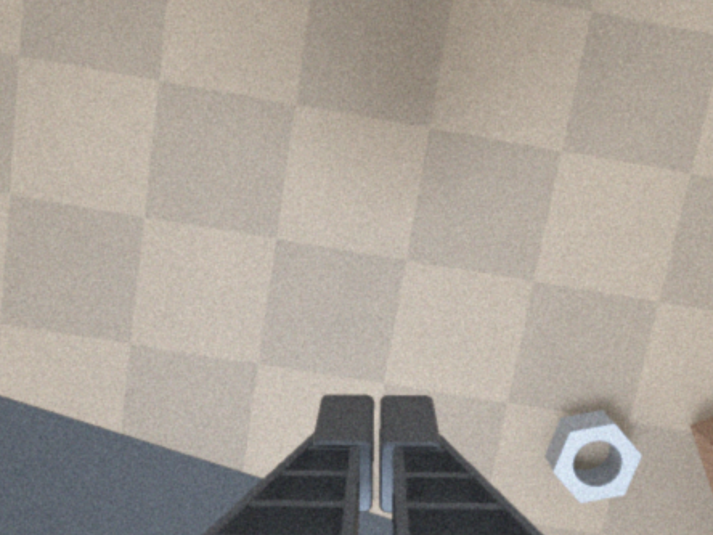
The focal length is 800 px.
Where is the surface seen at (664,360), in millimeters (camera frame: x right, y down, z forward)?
(105, 32, 269)

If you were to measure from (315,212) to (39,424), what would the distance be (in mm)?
119

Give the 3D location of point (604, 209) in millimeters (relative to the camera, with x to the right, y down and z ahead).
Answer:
(81, -19, 260)

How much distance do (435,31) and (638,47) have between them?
0.064m

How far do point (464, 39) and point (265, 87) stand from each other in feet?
0.210

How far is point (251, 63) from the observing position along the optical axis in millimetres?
253

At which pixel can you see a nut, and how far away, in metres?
(602, 474), 0.269 metres

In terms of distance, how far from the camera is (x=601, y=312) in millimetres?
266

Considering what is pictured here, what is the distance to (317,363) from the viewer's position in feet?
0.884

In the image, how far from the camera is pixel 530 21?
0.822 feet

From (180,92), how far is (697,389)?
19.8 centimetres

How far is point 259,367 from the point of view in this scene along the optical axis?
10.63 inches

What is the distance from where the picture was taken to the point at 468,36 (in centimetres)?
25.1

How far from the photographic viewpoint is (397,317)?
267mm

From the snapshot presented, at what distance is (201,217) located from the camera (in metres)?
0.262
